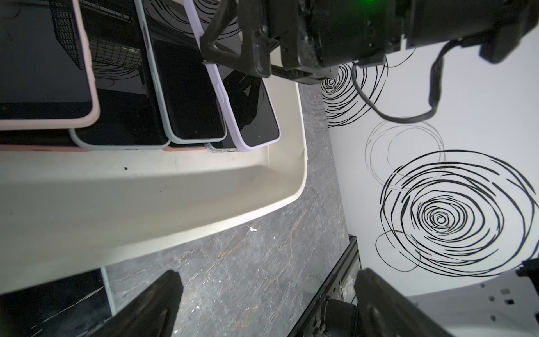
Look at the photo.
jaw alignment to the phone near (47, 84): 15 cm left, 8 cm up
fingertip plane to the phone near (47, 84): 8 cm
